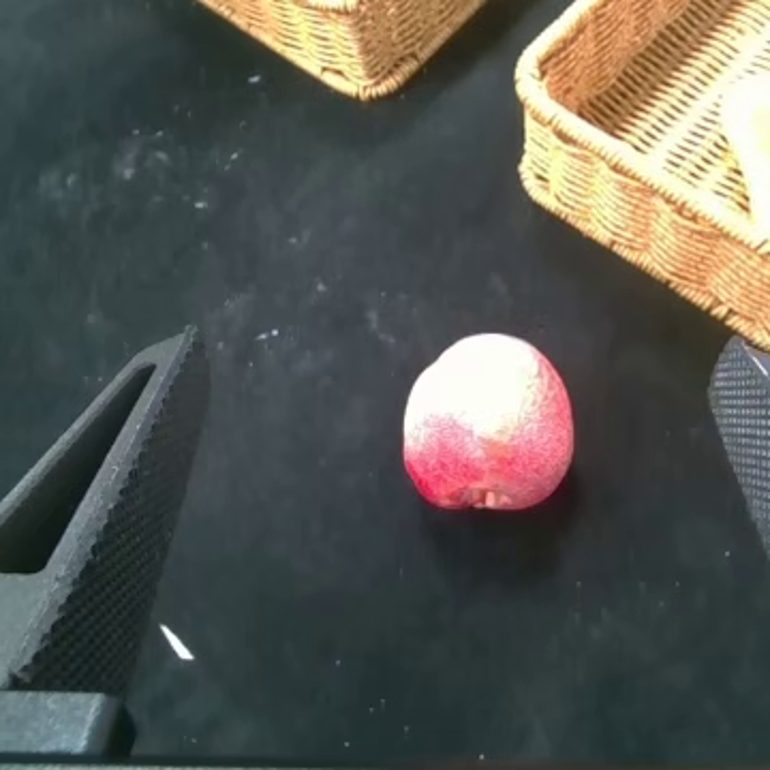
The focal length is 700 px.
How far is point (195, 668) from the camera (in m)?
0.304
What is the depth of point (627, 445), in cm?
30.5
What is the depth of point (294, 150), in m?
0.396
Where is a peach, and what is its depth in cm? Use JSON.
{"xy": [486, 416], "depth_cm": 25.5}
